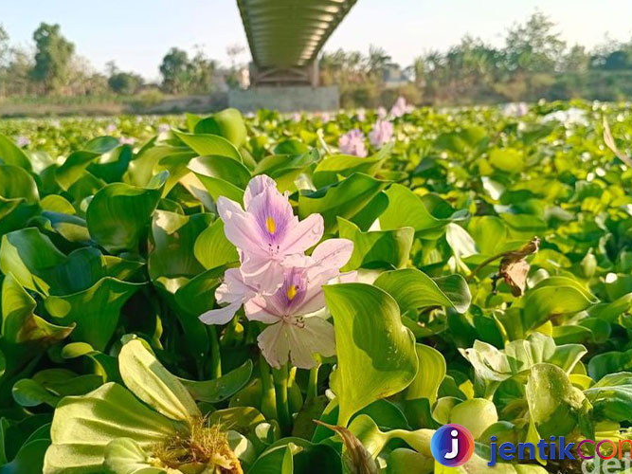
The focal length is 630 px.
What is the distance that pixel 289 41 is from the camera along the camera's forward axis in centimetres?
1080

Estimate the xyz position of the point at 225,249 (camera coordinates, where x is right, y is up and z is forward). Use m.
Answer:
(-0.09, -0.01, 0.66)

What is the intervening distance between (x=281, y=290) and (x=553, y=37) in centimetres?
6991

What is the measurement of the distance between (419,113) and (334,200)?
4120 millimetres

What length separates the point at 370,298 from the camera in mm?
454

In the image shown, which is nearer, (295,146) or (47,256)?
(47,256)

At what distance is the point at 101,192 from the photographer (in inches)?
30.3

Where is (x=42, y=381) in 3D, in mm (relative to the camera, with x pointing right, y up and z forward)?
(-287, -152, 659)

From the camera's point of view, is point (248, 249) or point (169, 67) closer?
point (248, 249)

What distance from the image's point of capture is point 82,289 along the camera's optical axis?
2.49 feet

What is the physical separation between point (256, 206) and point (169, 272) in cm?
28

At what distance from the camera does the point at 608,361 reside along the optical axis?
2.47 ft

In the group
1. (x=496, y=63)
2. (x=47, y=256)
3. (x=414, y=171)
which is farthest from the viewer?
(x=496, y=63)

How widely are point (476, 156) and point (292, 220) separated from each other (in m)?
1.64

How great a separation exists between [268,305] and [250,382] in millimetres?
163

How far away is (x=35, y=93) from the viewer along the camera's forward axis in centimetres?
5643

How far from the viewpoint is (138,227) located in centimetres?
81

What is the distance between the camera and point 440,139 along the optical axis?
2035 mm

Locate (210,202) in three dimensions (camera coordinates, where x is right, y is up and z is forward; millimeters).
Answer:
(-144, 47, 863)

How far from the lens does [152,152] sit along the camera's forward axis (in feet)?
3.38

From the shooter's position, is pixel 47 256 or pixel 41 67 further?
pixel 41 67

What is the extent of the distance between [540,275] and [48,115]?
31.2 m

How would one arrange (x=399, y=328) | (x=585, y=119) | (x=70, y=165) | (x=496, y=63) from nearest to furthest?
(x=399, y=328) → (x=70, y=165) → (x=585, y=119) → (x=496, y=63)
